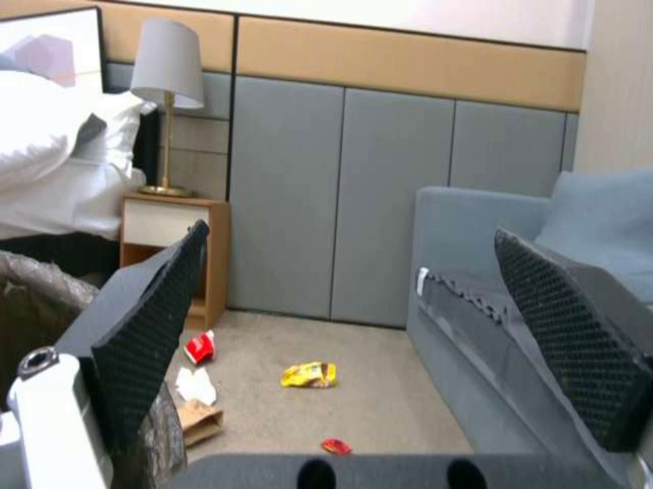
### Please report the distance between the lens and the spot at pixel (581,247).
around 108.5 cm

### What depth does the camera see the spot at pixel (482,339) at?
around 82.8 cm

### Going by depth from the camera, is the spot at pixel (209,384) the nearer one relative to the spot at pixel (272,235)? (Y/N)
Y

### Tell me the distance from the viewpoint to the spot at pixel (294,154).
around 166.7 cm

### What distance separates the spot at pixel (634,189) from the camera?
around 97.4 cm

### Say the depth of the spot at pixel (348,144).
around 166.3 cm

